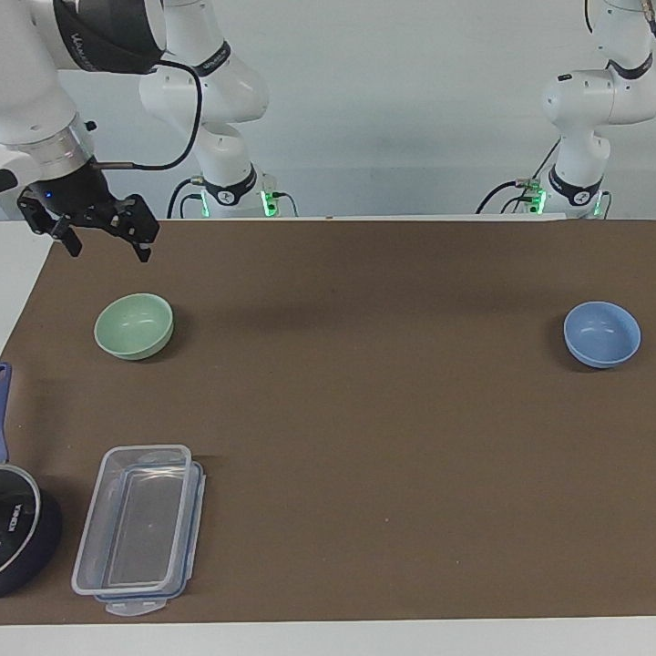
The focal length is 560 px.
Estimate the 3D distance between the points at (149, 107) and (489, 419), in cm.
89.7
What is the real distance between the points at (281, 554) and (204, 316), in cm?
48.4
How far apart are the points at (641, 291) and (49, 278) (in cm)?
120.3
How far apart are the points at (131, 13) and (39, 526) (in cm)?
66.8
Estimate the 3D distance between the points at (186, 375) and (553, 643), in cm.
73.2
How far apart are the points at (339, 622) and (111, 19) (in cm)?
76.8
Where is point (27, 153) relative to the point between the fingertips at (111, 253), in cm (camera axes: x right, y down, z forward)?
2.1, -7.2, -19.5
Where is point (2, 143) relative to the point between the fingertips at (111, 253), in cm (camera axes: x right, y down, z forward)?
0.4, -7.8, -20.6
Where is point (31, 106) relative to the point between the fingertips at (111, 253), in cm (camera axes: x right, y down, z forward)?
4.3, -10.7, -22.4
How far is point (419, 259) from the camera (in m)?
1.182
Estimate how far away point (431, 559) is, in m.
0.833
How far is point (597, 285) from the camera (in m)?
1.144
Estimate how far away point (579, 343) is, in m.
1.056
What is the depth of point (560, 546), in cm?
84.9
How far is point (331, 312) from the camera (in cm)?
109.7
